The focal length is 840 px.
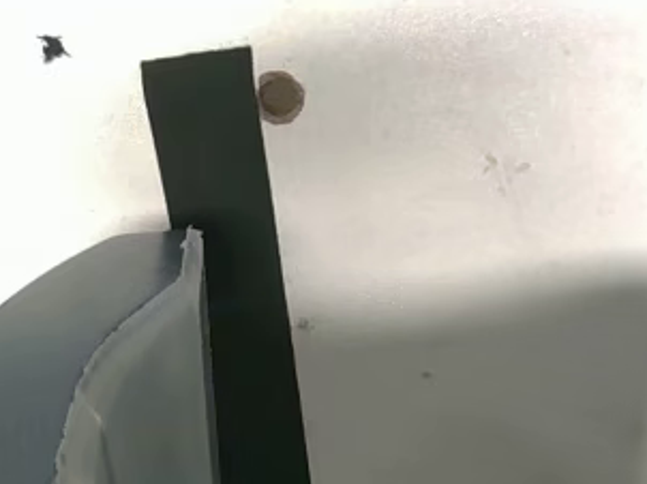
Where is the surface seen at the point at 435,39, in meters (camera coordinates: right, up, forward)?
(0.019, 0.034, 0.152)

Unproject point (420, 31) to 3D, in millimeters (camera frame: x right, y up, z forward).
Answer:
(16, 36, 151)

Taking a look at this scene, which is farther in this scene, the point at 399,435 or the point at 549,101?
the point at 399,435

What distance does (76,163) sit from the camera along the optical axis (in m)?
0.154

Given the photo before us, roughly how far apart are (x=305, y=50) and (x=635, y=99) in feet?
0.191

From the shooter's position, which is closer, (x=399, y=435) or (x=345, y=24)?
(x=345, y=24)

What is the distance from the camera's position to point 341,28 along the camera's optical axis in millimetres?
150

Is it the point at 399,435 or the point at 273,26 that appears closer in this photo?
the point at 273,26

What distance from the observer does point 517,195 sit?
0.162 metres

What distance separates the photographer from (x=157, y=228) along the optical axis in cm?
15.9

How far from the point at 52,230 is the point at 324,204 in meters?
0.052

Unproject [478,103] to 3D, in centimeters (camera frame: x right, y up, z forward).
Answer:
(2.7, 2.4, 15.6)

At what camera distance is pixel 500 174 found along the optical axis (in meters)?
0.161

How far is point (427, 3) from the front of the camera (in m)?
0.150

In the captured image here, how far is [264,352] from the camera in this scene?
169 millimetres

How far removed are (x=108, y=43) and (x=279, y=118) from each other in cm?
3.3

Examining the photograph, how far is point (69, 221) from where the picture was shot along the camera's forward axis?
0.516 feet

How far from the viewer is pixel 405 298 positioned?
16.8 centimetres

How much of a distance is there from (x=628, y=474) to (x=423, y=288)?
63 mm
